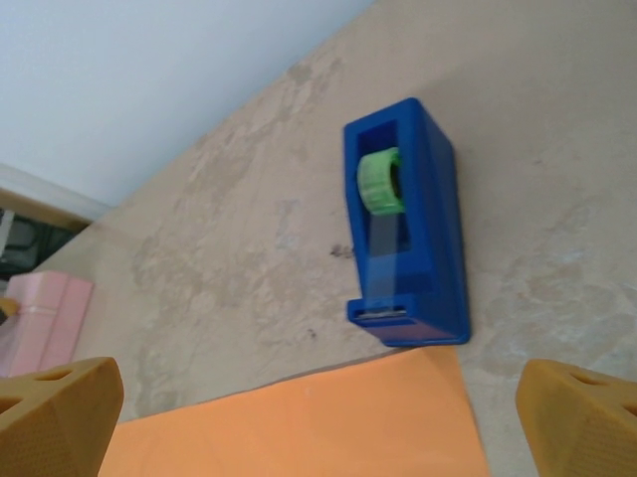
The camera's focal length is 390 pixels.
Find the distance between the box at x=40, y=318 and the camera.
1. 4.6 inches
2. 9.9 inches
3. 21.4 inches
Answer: 3.
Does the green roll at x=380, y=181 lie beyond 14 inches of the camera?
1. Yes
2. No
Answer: 2.
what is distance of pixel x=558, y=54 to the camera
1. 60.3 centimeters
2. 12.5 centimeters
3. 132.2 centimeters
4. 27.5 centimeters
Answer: 4.
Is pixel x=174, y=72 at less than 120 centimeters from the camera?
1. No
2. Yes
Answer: 2.
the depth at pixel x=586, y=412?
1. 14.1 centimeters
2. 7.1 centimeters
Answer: 2.
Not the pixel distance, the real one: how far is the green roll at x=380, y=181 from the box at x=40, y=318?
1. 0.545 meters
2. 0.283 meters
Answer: 1.
